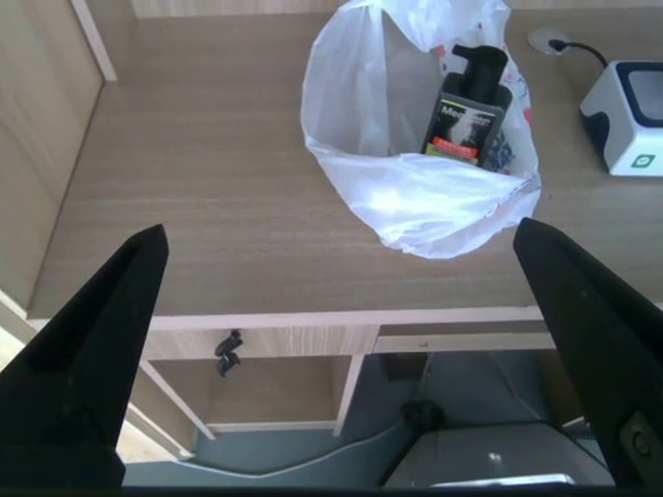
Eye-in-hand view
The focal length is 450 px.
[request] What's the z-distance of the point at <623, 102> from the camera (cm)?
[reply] The point at <623, 102> sits about 48.7 cm away.
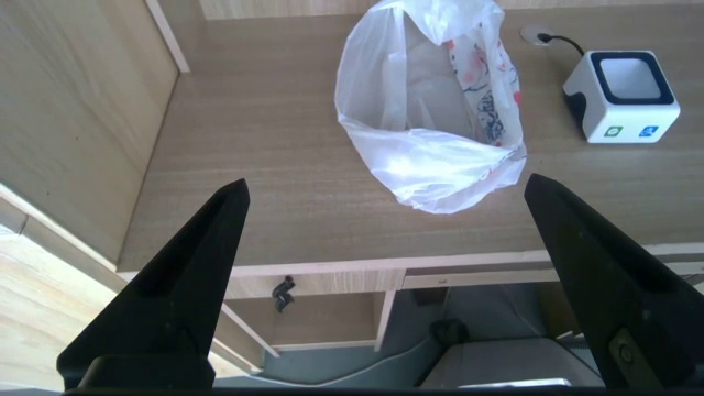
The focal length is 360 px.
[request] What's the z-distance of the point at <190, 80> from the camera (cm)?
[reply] The point at <190, 80> sits about 54.6 cm away.
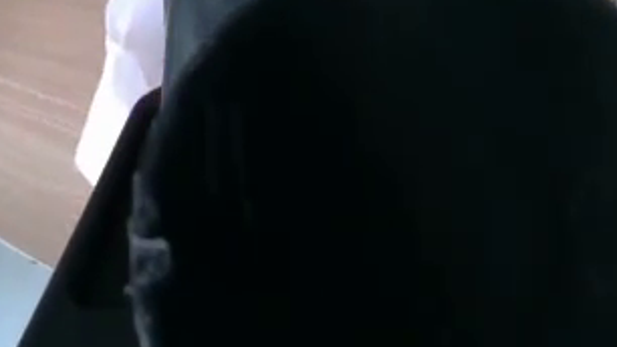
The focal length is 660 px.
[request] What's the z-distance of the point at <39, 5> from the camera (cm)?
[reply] The point at <39, 5> sits about 57.5 cm away.
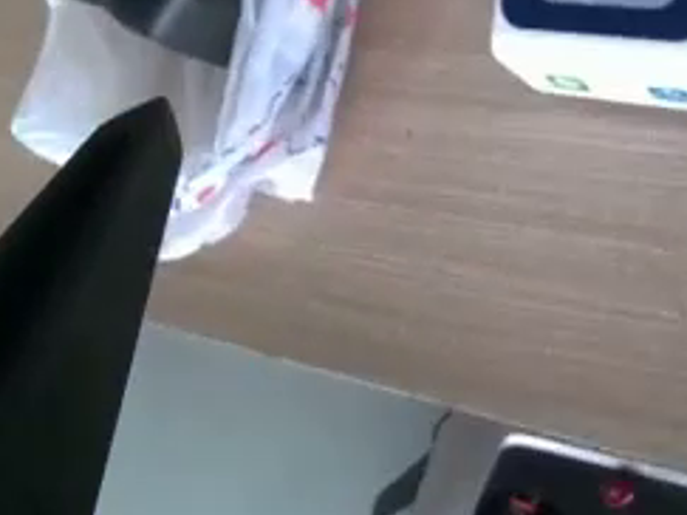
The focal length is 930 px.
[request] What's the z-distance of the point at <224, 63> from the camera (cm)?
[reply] The point at <224, 63> sits about 46.0 cm away.
